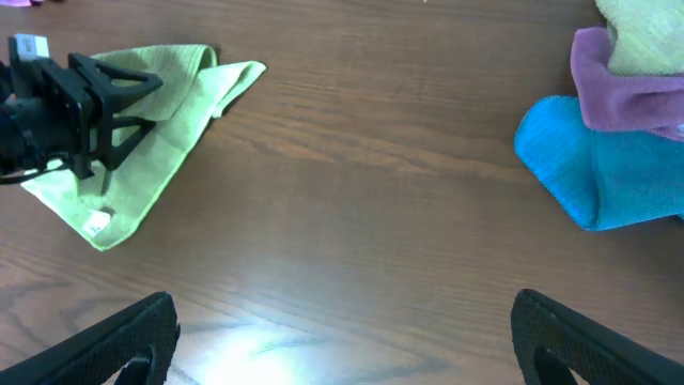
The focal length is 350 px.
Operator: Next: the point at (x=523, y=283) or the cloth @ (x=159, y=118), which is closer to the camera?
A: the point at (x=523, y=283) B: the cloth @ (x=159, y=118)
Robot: A
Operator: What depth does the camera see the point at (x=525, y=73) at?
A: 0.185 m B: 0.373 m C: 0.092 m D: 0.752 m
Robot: B
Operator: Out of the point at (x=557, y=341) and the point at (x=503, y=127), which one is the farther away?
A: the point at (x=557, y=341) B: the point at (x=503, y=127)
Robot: B
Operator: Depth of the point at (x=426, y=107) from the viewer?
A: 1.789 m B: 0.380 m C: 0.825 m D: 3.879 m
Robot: B
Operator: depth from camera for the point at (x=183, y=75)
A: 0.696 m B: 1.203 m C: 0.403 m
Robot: C
